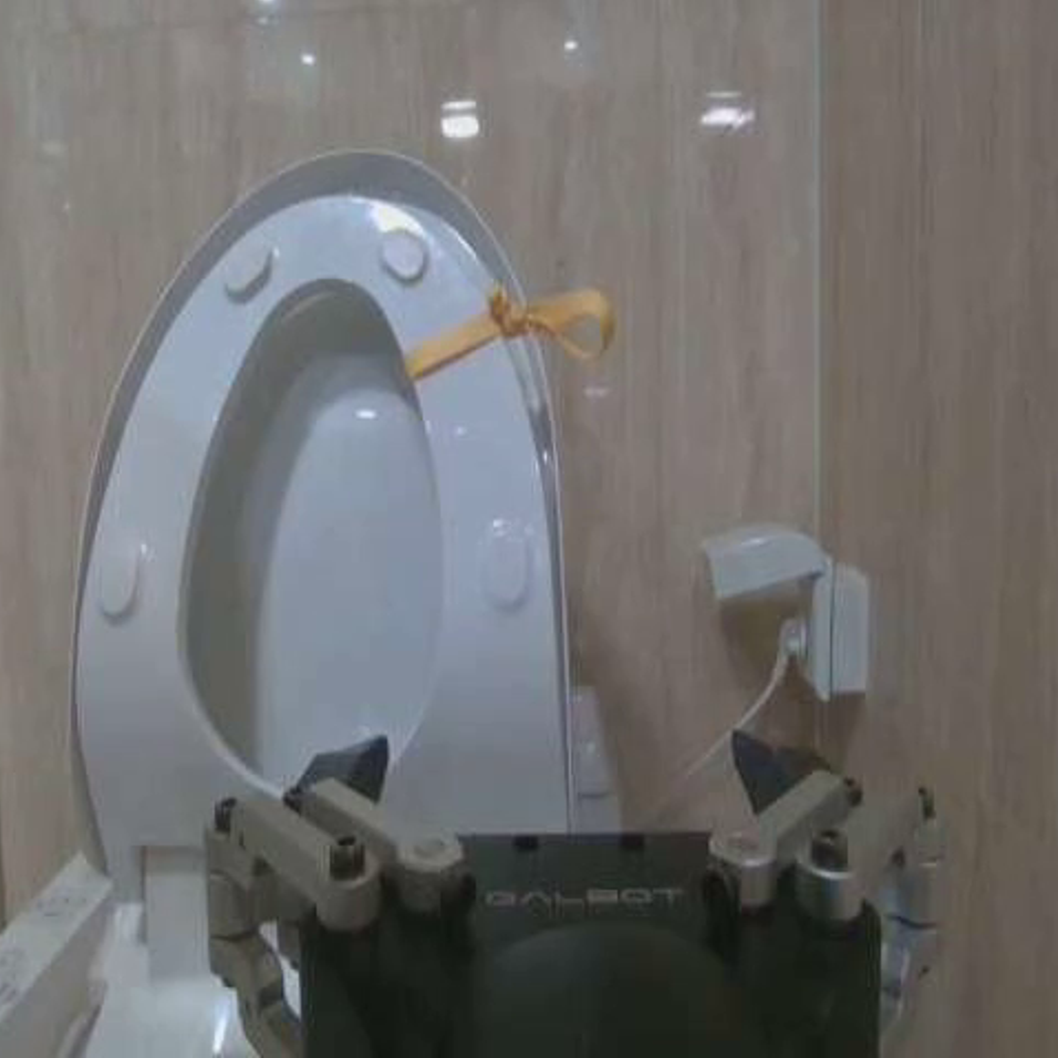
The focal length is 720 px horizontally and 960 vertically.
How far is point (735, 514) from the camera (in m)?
0.861
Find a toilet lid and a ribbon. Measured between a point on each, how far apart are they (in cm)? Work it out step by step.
Toilet lid: at (319, 538), depth ≈ 60.8 cm
Ribbon: at (552, 315), depth ≈ 54.3 cm
Offset in the image plane ≈ 23.4 cm
Depth offset = 60.8 - 54.3 = 6.5 cm
Straight-line distance = √(offset in the image plane² + depth offset²) = √(23.4² + 6.5²) = 24.3 cm
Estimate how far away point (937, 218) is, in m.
0.548
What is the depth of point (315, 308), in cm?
58.7
